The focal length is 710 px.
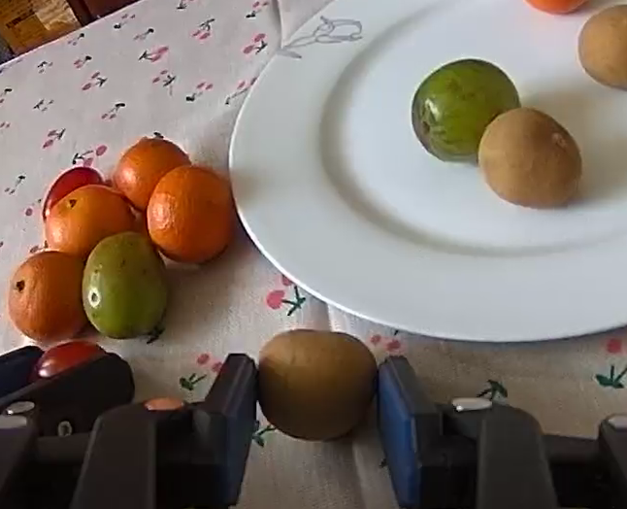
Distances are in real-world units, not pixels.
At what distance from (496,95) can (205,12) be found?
0.704 feet

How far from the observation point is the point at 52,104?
1.185 feet

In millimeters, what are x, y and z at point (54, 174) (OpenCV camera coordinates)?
(-116, -35, 309)

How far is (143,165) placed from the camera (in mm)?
241

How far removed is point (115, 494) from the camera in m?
0.074

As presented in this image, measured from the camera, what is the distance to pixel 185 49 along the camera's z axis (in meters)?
0.343

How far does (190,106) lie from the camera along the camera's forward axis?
0.305 m

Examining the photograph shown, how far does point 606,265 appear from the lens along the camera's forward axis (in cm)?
16.7

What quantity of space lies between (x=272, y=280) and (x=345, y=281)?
1.38 inches

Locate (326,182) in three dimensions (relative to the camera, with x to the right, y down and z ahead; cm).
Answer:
(0.4, -2.3, 22.5)

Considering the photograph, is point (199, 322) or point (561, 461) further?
point (199, 322)

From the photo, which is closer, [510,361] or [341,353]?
[341,353]

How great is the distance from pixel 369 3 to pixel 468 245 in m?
0.136

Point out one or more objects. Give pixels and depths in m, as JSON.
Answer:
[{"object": "green fruit", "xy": [457, 105], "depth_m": 0.198}, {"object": "brown round fruit", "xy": [318, 382], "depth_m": 0.138}, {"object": "white plate", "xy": [323, 172], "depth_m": 0.229}]

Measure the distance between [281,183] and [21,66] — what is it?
0.877 feet

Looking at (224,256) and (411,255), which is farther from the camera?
(224,256)

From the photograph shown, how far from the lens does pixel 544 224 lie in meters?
0.188

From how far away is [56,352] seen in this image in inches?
7.81
